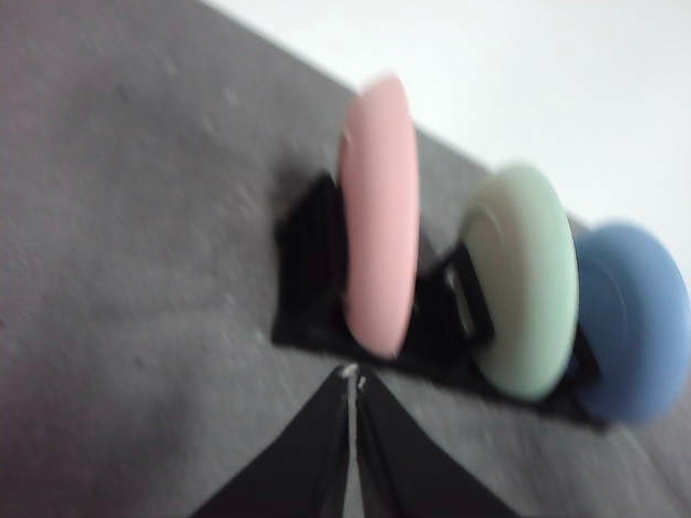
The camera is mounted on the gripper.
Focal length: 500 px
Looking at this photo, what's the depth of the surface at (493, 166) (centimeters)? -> 87 cm
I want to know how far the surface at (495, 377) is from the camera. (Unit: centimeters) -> 39 cm
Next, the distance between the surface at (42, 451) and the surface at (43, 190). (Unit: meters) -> 0.17 m
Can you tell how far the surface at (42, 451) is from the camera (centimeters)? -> 24 cm
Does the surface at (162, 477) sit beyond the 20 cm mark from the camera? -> Yes
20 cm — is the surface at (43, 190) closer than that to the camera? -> No
